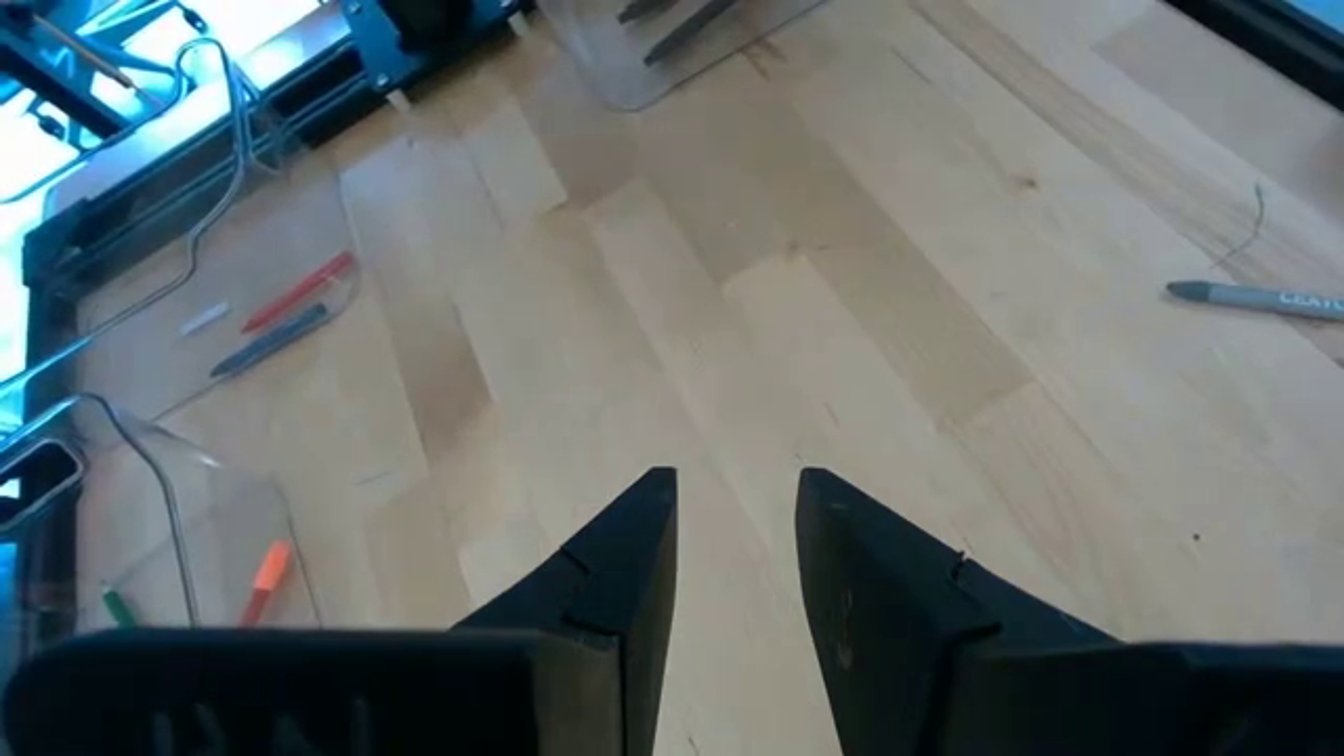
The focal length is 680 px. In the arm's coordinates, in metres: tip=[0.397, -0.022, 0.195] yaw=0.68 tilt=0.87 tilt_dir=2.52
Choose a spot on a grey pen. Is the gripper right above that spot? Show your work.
Grey pen: pixel (1290, 303)
Spot straight below the gripper: (850, 644)
Gap right in the picture ≈ 0.195 m
Gap up in the picture ≈ 0.125 m
Picture right, in the arm's axes = (cos(yaw), sin(yaw)) = (cos(0.68), sin(0.68)) = (0.778, 0.629)
Picture up, in the arm's axes = (-sin(yaw), cos(yaw)) = (-0.629, 0.778)
Move = gap right × picture right + gap up × picture up = 0.195 × (0.778, 0.629) + 0.125 × (-0.629, 0.778) = (0.073, 0.220) m
New position = tip + move = (0.397, -0.022) + (0.073, 0.220) = (0.470, 0.198) m
Distance to move = √(0.073² + 0.220²) = 0.232 m
Lined up (within 0.02 m)? 0.232 ≥ 0.02, so no
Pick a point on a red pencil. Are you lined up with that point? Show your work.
Red pencil: pixel (343, 261)
Spot straight below the gripper: (850, 644)
Gap right in the picture ≈ -0.308 m
Gap up in the picture ≈ 0.254 m
Picture right, in the arm's axes = (cos(yaw), sin(yaw)) = (cos(0.68), sin(0.68)) = (0.778, 0.629)
Picture up, in the arm's axes = (-sin(yaw), cos(yaw)) = (-0.629, 0.778)
Move = gap right × picture right + gap up × picture up = -0.308 × (0.778, 0.629) + 0.254 × (-0.629, 0.778) = (-0.399, 0.004) m
New position = tip + move = (0.397, -0.022) + (-0.399, 0.004) = (-0.002, -0.018) m
Distance to move = √((-0.399)² + 0.004²) = 0.399 m
Lined up (within 0.02 m)? 0.399 ≥ 0.02, so no
